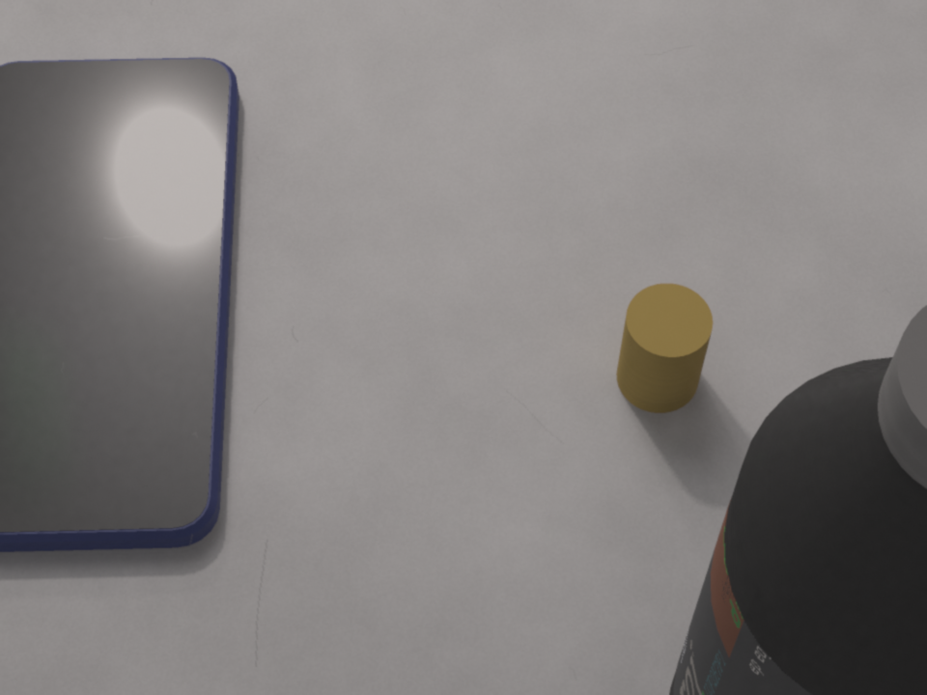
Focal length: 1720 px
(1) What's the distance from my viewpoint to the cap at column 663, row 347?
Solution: Estimated at 39.8 centimeters.
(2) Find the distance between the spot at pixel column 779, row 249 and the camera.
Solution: I'd say 44.5 centimeters.
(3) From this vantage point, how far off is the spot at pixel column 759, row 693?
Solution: Approximately 30.3 centimeters.
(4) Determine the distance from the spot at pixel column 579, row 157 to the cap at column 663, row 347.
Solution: Close to 8.2 centimeters.
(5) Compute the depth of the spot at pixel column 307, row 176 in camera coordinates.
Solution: The spot at pixel column 307, row 176 sits about 45.6 centimeters away.
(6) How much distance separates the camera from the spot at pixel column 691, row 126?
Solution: Its depth is about 46.5 centimeters.
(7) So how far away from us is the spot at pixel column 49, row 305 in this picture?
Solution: Approximately 42.5 centimeters.
